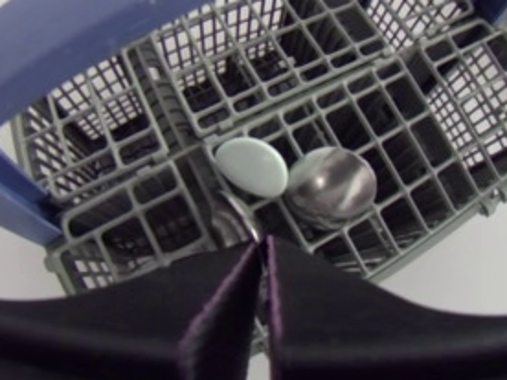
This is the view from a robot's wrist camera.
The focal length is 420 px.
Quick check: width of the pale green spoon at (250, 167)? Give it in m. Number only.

0.017

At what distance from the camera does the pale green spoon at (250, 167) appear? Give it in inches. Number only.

4.9

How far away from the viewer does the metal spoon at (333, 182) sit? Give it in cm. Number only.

12.8

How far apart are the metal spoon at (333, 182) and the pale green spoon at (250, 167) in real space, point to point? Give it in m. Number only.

0.026

